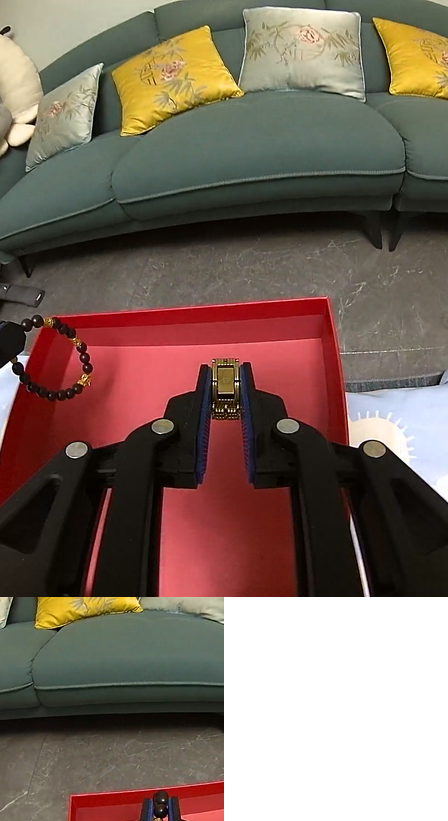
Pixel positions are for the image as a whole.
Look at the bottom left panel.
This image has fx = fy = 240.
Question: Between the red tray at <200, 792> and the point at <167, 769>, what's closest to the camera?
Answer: the red tray at <200, 792>

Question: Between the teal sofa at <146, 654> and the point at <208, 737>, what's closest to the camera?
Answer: the teal sofa at <146, 654>

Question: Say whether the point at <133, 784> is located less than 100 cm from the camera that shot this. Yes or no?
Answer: yes

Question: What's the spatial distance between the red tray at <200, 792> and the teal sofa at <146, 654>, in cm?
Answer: about 49.5 cm

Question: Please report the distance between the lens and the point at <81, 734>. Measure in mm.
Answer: about 933 mm

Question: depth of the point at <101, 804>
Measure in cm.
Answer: about 19.4 cm

